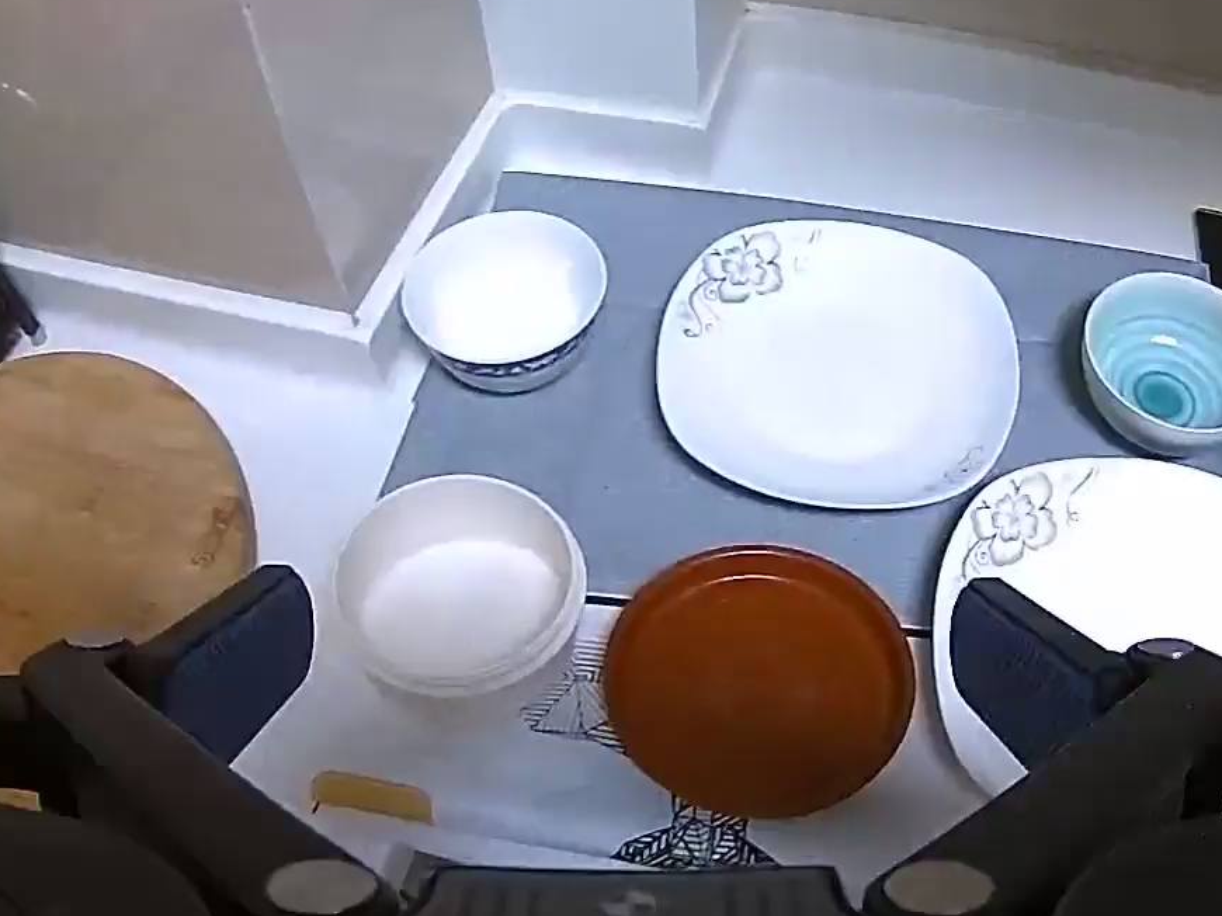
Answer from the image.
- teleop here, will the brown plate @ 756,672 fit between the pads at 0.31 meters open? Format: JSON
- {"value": true}
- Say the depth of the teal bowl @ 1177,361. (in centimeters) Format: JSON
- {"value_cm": 59.0}
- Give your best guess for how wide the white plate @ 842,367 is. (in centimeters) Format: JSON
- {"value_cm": 20.7}
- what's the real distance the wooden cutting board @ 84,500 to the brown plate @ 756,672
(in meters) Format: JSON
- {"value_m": 0.399}
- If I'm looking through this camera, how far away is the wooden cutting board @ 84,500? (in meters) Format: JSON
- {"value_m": 0.566}
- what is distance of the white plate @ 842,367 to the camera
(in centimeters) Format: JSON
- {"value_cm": 61.3}
